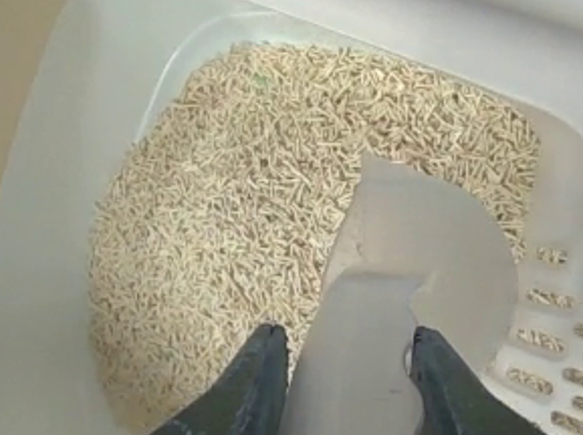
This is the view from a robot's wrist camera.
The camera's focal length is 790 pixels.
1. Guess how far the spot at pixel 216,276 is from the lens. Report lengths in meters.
It's 0.381m away.
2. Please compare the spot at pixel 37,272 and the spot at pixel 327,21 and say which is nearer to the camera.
The spot at pixel 327,21, I think.
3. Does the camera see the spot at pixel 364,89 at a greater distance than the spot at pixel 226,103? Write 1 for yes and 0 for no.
0
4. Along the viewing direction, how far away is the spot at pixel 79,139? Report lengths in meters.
The depth is 0.435m.
